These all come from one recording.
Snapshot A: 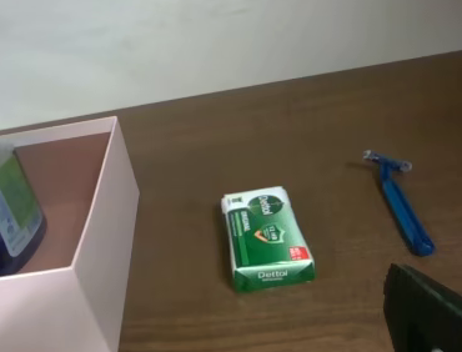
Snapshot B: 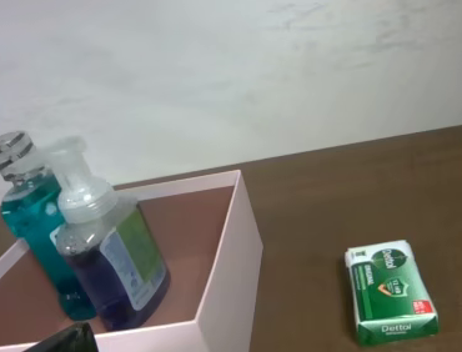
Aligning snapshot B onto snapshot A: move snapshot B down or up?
Up
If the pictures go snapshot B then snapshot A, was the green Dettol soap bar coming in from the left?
No
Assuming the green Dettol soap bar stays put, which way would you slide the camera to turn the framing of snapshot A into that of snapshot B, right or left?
Left
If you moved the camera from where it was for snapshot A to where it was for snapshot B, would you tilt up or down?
Up
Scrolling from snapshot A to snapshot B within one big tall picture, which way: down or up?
Up
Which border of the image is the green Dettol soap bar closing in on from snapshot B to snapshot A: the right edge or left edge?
Left edge
